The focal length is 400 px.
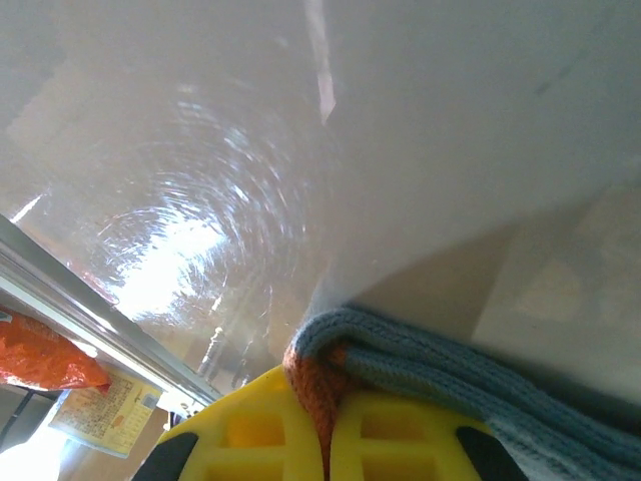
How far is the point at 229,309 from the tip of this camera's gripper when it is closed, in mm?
30

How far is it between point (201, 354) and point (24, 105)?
0.405 feet

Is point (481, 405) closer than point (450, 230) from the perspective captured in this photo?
No

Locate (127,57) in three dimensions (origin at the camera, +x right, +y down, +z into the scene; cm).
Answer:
(-2.0, -1.9, 4.1)

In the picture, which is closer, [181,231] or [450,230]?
[450,230]

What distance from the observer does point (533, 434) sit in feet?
0.225

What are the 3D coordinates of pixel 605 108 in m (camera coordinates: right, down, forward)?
(0.021, -0.009, 0.028)

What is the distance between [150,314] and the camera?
0.446 ft

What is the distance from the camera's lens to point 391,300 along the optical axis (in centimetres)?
6.0

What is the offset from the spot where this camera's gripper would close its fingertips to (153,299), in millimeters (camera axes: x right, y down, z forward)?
(-52, -17, 25)

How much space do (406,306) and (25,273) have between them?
17.8cm

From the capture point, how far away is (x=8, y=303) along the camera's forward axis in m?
0.233

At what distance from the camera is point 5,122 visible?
6.3 cm

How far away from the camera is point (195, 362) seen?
0.184m

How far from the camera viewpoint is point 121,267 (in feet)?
0.340

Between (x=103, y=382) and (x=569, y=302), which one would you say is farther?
(x=103, y=382)

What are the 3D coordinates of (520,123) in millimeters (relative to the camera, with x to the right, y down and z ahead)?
(16, -9, 31)

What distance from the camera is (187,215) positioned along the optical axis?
64 mm

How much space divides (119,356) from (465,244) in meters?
0.301

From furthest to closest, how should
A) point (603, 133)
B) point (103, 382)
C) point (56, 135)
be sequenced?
point (103, 382) > point (56, 135) > point (603, 133)

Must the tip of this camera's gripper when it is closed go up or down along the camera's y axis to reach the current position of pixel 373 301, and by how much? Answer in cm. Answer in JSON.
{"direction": "up", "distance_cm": 2.5}

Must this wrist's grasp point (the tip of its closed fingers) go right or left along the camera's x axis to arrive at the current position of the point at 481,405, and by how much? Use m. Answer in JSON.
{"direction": "right", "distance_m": 0.027}

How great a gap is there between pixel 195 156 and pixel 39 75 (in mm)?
22

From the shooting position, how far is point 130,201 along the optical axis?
69 mm

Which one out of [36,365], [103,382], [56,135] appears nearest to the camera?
[56,135]

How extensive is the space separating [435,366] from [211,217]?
0.047m
